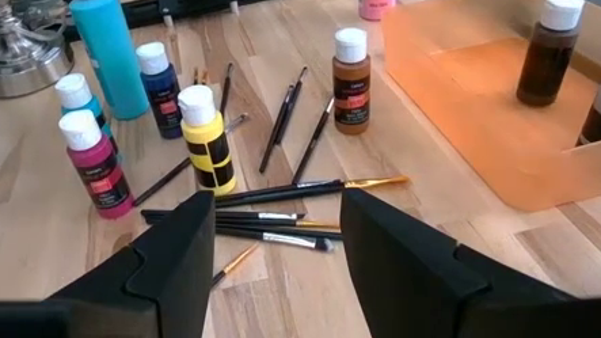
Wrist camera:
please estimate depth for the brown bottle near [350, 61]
roughly 15.0 in
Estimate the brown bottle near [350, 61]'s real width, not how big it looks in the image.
roughly 1.3 in
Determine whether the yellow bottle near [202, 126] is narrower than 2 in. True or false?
true
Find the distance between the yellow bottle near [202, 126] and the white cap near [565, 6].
roughly 12.3 in
